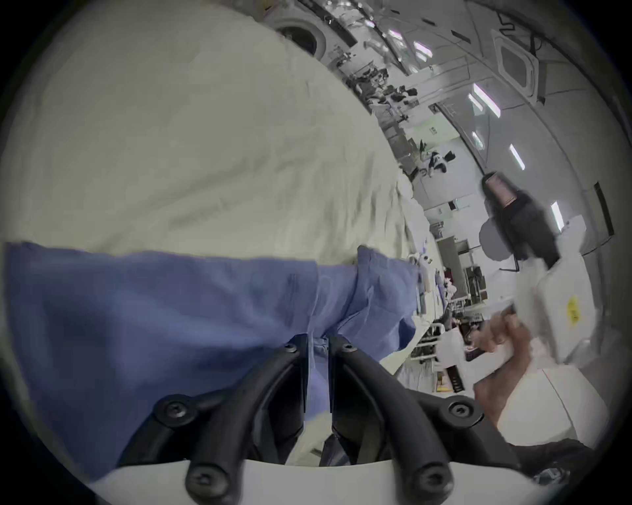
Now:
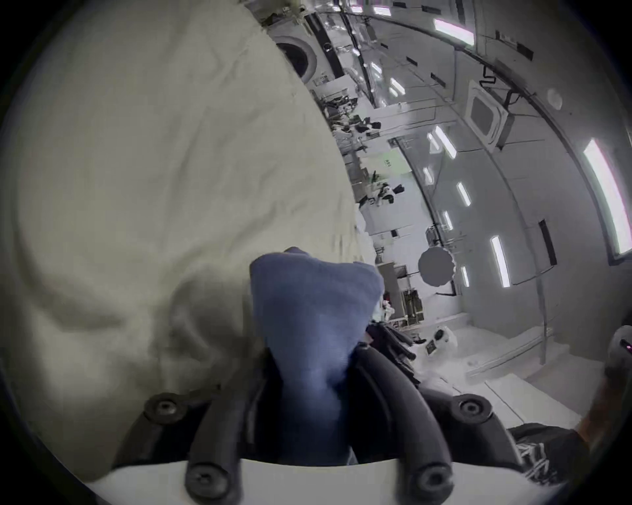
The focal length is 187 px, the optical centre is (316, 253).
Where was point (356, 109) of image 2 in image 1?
[388, 79]
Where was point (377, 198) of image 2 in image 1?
[428, 168]
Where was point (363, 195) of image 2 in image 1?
[413, 167]
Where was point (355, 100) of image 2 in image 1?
[384, 70]
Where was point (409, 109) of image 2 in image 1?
[441, 71]
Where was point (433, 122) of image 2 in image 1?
[470, 82]
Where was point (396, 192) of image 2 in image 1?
[447, 160]
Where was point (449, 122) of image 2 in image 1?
[485, 79]
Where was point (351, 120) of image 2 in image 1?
[385, 91]
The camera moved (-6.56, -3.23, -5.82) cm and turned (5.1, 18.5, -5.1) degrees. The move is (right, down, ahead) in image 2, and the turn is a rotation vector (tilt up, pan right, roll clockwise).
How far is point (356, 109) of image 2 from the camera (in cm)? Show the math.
Match in image 1: (388, 79)
Lens distortion: too large to triangulate
Estimated depth ≈ 549.3 cm
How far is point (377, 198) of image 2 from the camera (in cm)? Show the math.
Match in image 1: (428, 168)
Lens distortion: too large to triangulate
Estimated depth ≈ 399.4 cm
